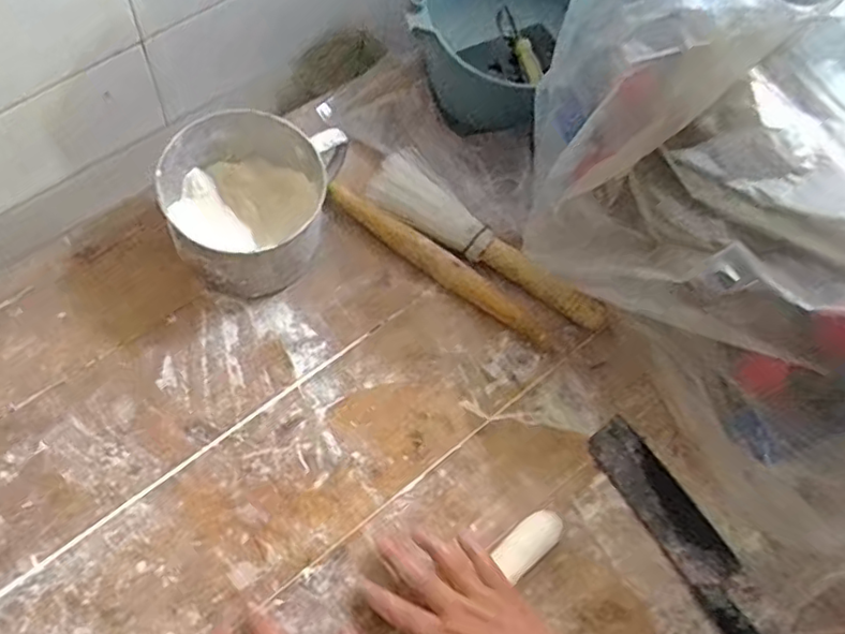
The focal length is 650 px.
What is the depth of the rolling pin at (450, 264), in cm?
62.3
